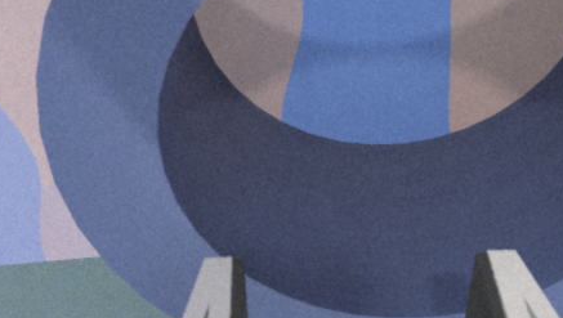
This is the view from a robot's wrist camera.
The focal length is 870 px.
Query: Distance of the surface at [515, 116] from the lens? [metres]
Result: 0.176 m
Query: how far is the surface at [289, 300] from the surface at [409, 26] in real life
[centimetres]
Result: 5.9 cm
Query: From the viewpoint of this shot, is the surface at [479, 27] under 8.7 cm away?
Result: no
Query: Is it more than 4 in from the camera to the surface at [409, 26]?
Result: yes
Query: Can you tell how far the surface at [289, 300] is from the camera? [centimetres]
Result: 14.7 cm
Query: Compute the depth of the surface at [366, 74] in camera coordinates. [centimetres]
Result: 17.5 cm
